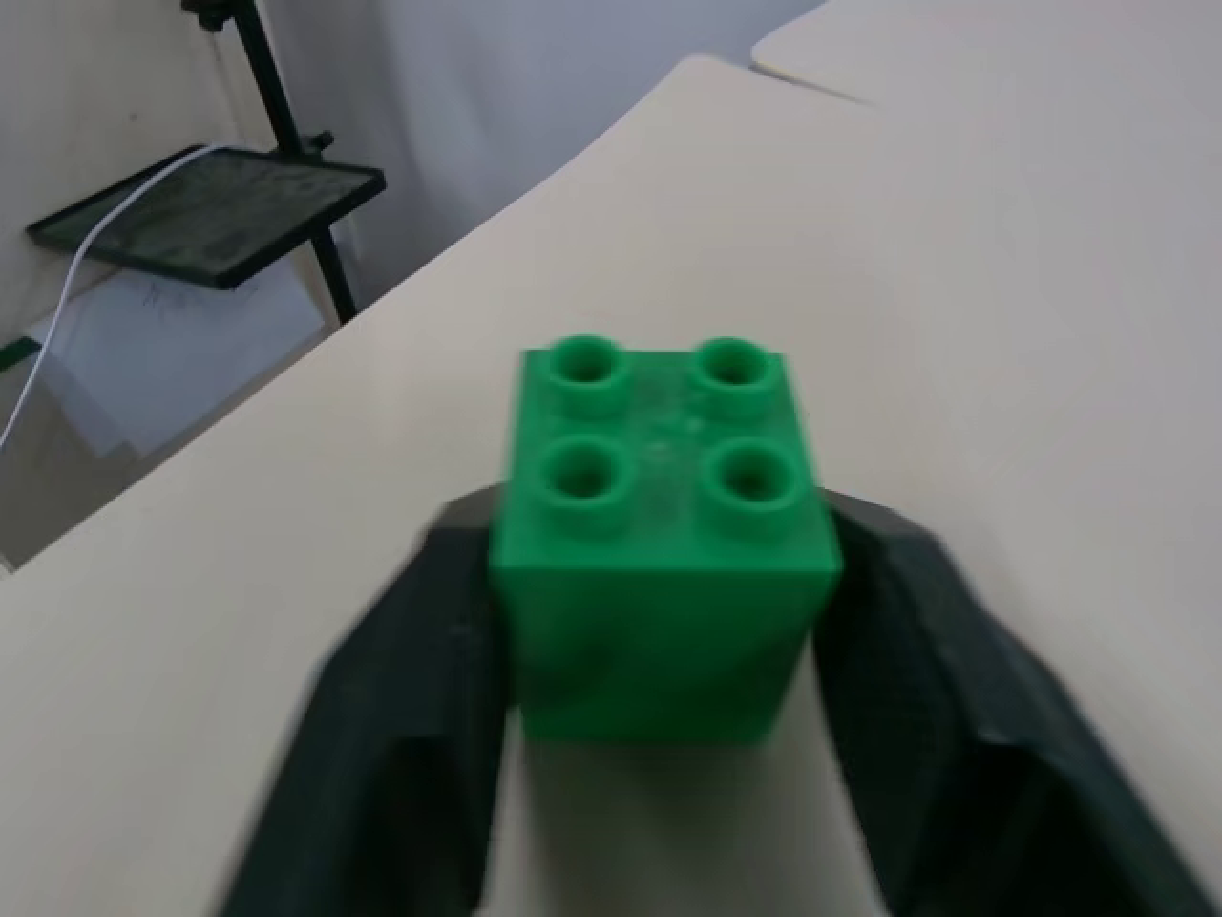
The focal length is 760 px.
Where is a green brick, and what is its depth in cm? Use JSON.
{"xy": [669, 554], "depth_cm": 7.0}
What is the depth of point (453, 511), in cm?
8.3
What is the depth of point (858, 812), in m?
0.074
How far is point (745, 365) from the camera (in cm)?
8.9
